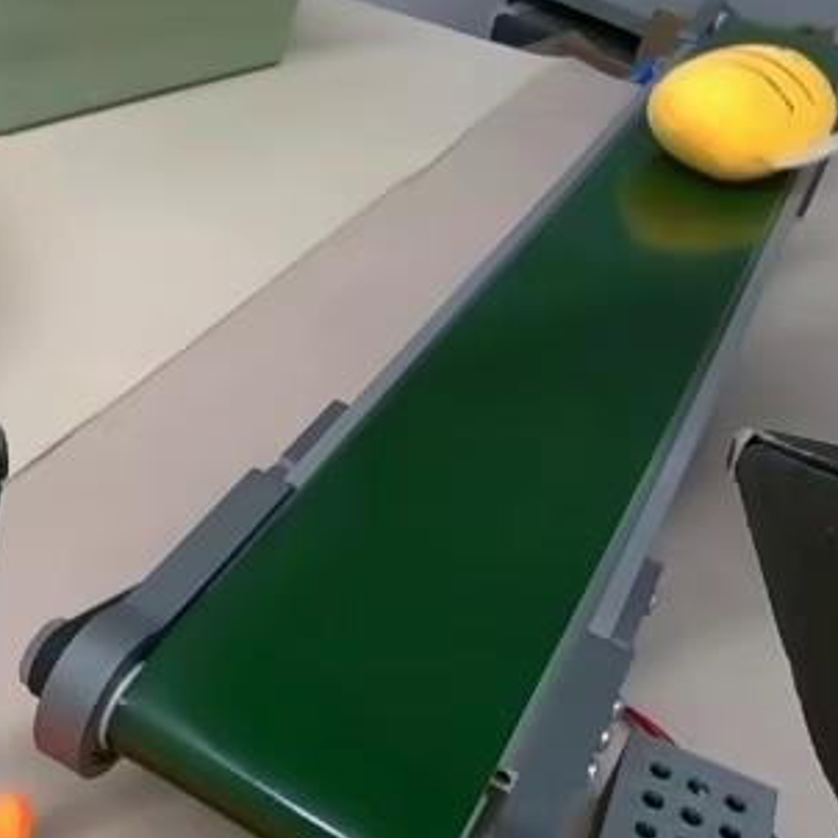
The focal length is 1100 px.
Q1. Is the small yellow oval plush too wide to grasp if the fingers open to 0.1 metres?
A1. No

Q2. what sideways direction should the small yellow oval plush move in to be centred in the image horizontally?
A2. Left

